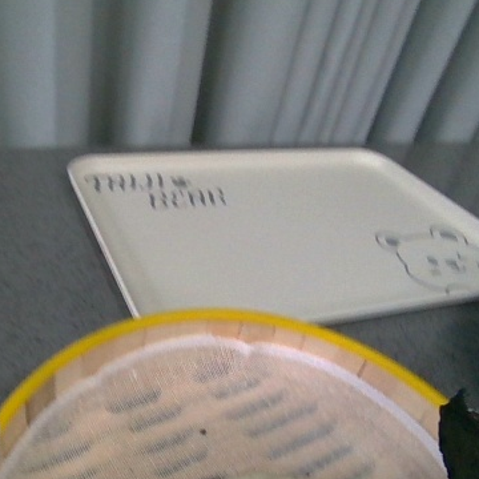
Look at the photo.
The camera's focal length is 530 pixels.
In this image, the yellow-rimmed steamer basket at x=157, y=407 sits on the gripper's left.
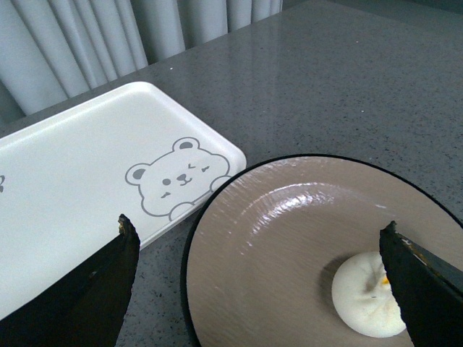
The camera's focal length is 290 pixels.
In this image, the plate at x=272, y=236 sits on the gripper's right.
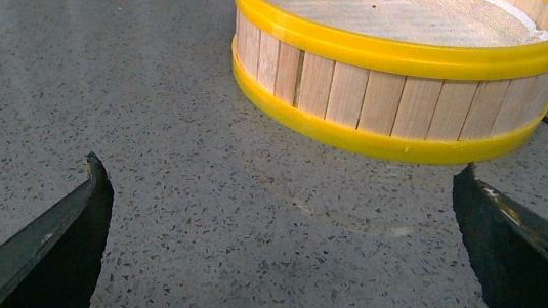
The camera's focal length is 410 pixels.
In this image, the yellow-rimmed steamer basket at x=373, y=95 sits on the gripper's right.
